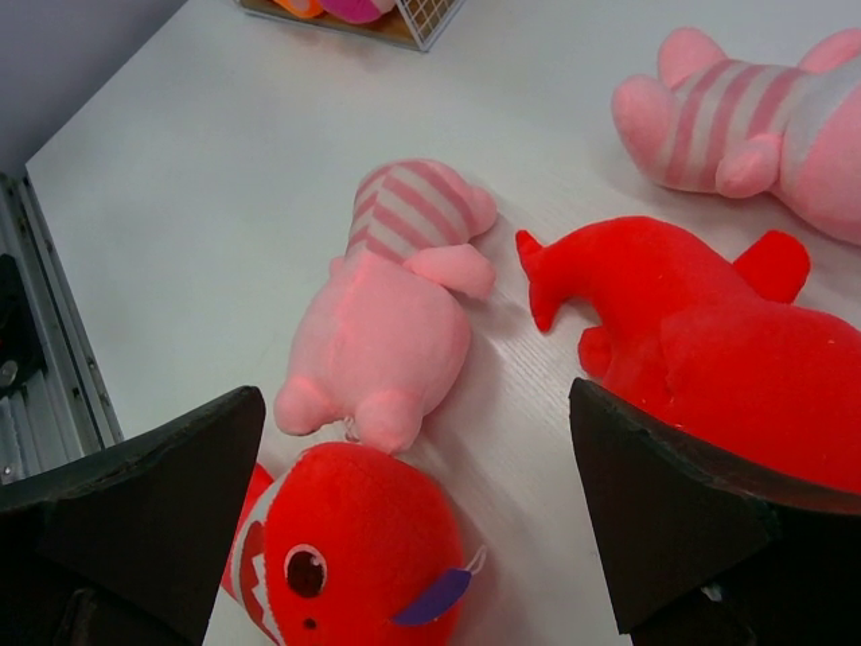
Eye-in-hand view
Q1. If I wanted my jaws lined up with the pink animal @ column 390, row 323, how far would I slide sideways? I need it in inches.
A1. left by 0.7

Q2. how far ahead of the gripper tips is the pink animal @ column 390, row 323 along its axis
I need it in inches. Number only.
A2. 4.5

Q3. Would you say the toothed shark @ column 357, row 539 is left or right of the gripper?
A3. left

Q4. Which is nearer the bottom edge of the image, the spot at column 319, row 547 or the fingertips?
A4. the spot at column 319, row 547

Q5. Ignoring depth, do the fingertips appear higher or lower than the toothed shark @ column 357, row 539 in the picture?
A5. higher

